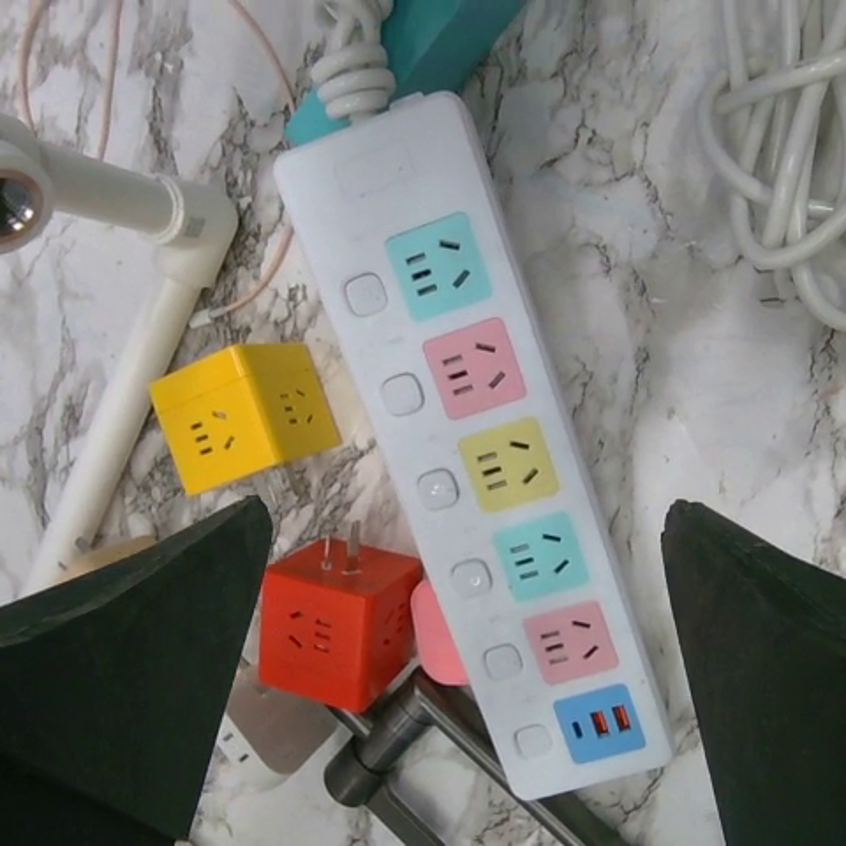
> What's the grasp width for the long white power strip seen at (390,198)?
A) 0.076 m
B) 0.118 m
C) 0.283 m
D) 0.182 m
A)
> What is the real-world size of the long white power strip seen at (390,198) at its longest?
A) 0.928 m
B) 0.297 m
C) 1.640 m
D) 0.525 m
B)
